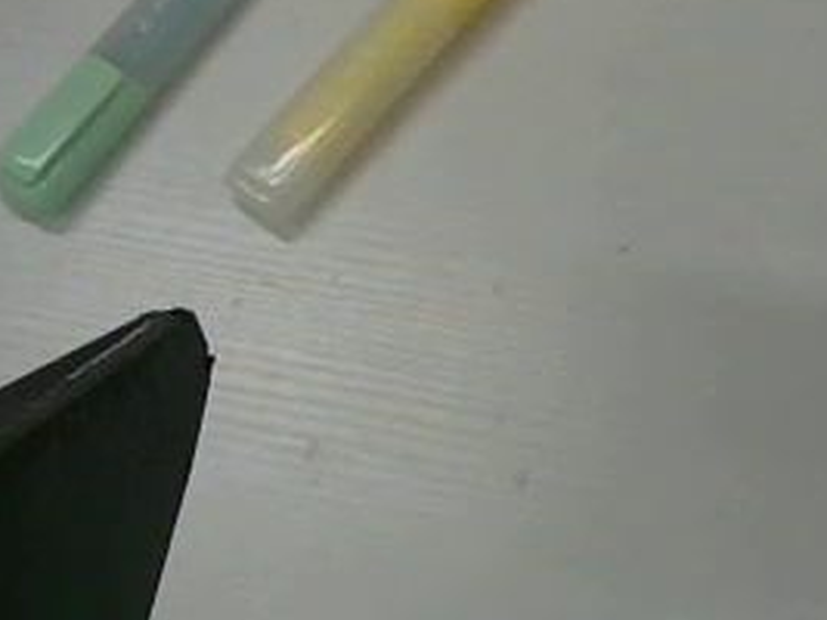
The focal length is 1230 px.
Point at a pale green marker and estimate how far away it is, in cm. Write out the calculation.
Position in the image: (82, 122)
Endpoints: (114, 25), (175, 82)
Size in pixels = sqrt((175 - 114)^2 + (82 - 25)^2) = 83 px
True size: about 2.3 cm
Distance = focal length * true size / size in pixels = 1230 * 2.3 / 83 = 34.1 cm
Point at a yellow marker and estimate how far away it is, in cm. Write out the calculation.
Position in the image: (280, 175)
Endpoints: (351, 34), (410, 85)
Size in pixels = sqrt((410 - 351)^2 + (85 - 34)^2) = 78 px
True size: about 2.3 cm
Distance = focal length * true size / size in pixels = 1230 * 2.3 / 78 = 36.3 cm
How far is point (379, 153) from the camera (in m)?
0.34
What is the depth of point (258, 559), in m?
0.30
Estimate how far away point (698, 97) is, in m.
0.35
